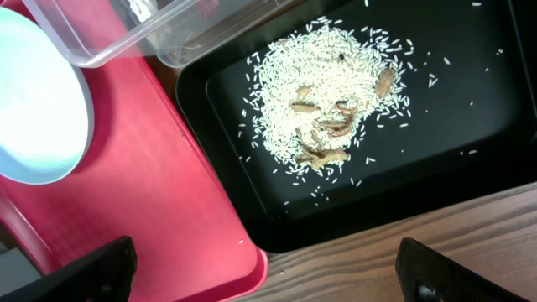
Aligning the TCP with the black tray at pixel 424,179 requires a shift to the right.
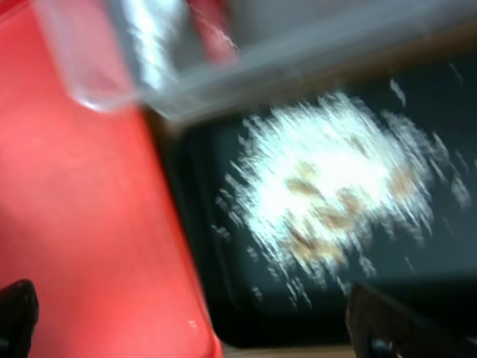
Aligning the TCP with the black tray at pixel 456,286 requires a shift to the right.
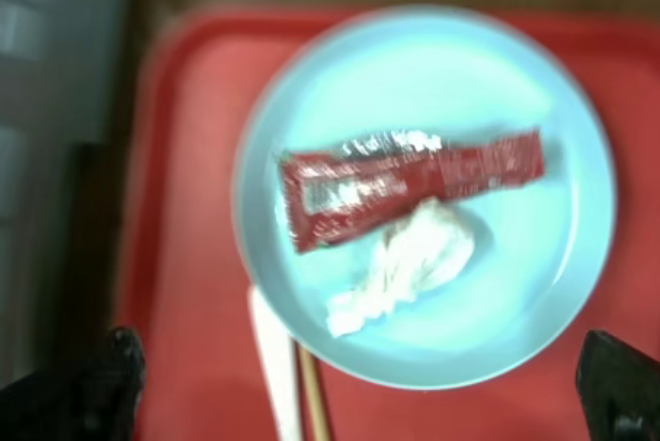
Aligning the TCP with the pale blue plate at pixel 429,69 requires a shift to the right.
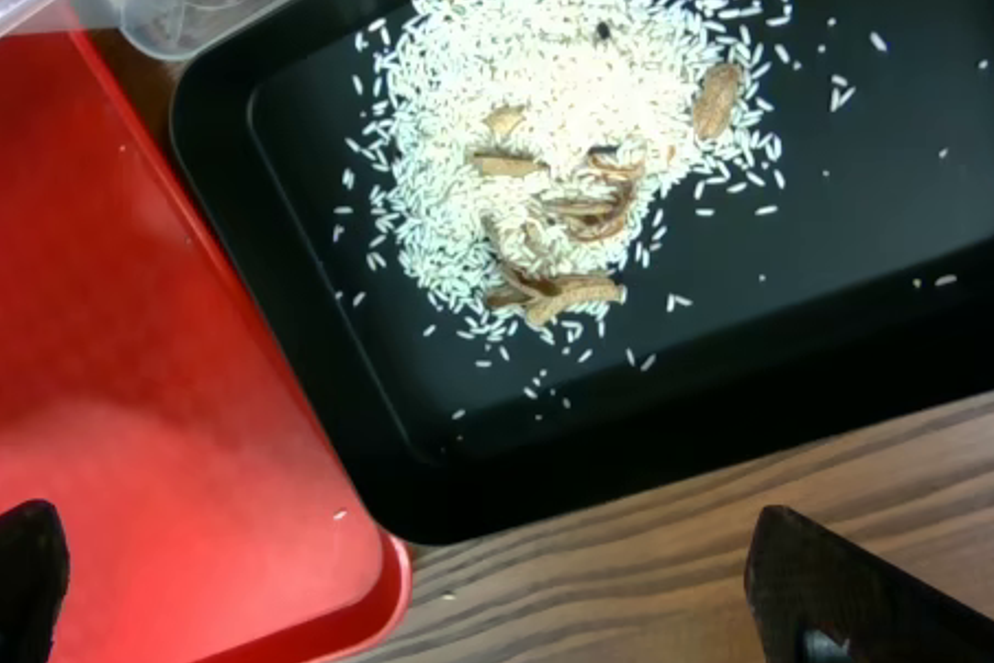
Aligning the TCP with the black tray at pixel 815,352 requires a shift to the right.
